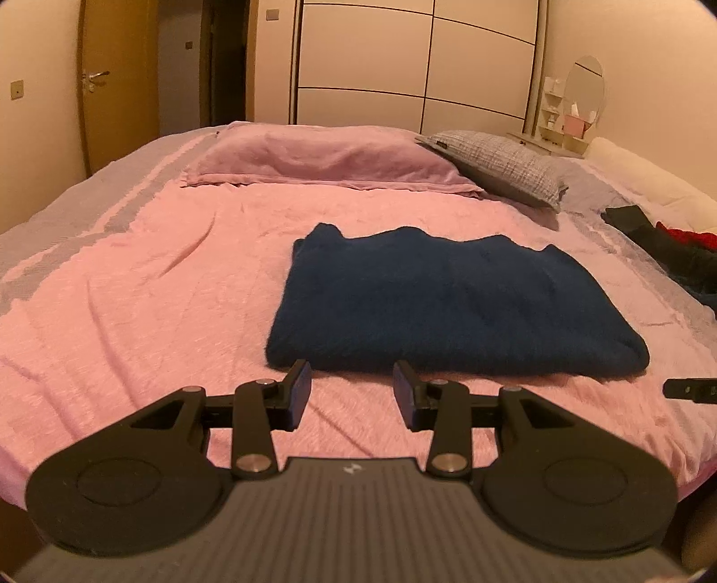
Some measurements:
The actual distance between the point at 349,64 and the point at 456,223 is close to 72.5 in.
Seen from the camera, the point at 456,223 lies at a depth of 26.0 in.
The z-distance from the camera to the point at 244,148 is 28.8 in.
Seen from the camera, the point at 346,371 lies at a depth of 11.2 in.
